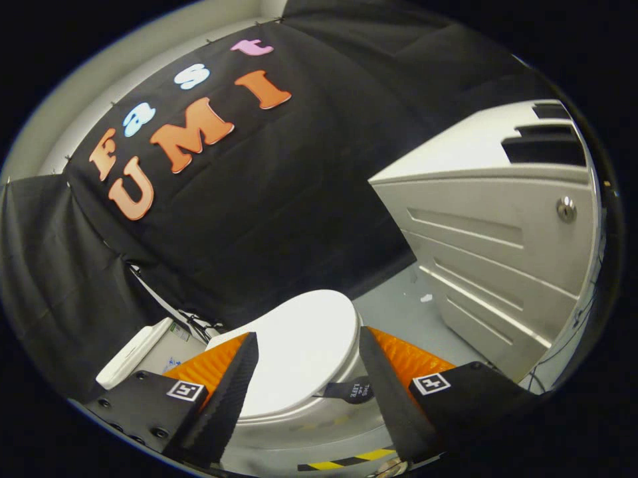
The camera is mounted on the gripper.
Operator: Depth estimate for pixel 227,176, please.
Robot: Roughly 0.993m
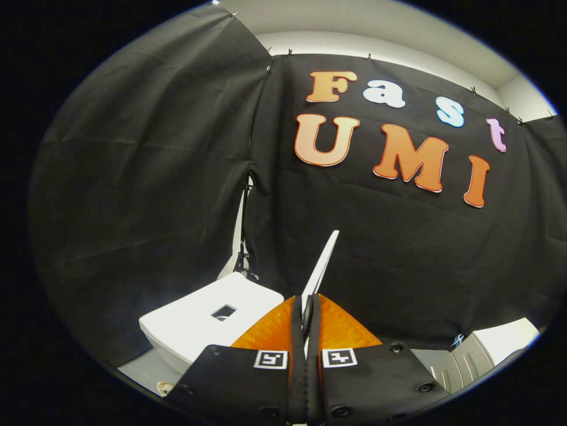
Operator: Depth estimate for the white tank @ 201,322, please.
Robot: Roughly 0.345m
